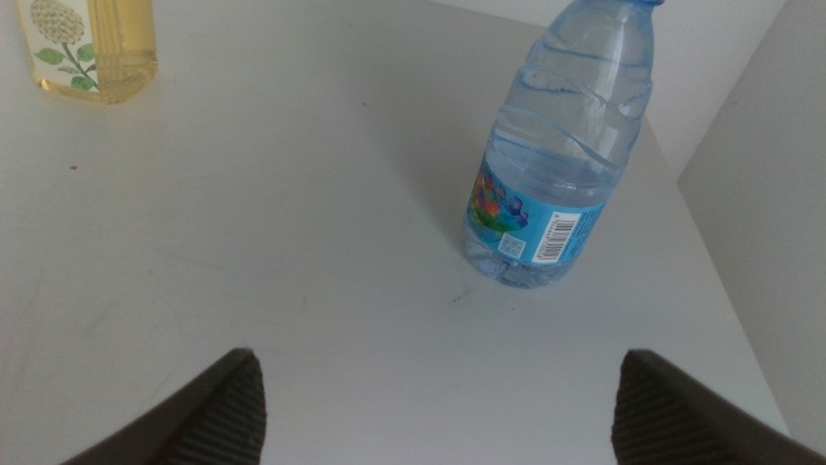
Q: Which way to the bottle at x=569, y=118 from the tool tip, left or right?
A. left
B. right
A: B
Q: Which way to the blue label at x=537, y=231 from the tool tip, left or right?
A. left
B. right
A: B
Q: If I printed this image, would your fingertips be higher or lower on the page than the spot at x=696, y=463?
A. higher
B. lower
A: A
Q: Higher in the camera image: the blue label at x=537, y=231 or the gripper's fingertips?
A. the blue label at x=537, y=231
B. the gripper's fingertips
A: A
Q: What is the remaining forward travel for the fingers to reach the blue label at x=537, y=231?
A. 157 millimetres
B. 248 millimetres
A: A
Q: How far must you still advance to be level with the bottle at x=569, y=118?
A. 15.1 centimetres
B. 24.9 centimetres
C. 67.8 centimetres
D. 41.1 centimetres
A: A
